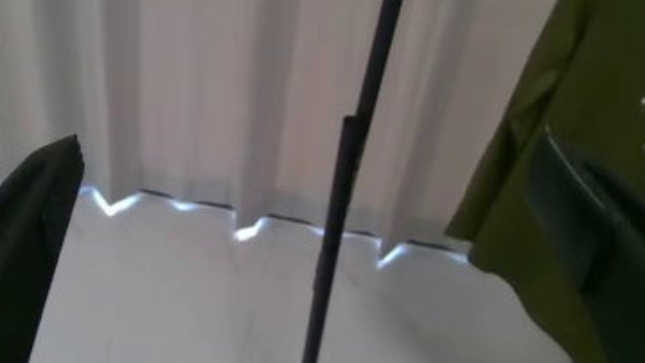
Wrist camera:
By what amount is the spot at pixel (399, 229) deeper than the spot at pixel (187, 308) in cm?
27 cm more distance.
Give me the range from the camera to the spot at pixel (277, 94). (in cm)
150 cm, roughly.
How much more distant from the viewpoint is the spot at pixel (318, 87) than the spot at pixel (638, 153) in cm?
It's 76 cm farther away.
